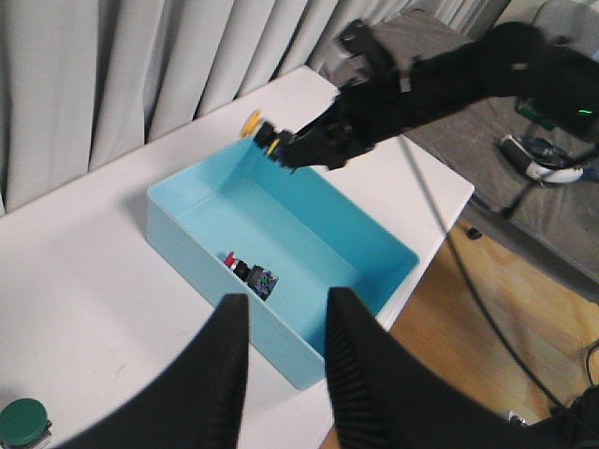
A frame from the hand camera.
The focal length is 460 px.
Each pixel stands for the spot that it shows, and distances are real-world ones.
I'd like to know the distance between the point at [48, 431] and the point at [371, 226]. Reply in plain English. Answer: Estimated: 45.9 cm.
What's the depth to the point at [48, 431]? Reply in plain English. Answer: 44.8 cm from the camera.
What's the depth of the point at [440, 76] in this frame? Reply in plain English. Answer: About 38.9 cm.
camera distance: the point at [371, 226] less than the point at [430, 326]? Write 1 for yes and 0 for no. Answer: 1
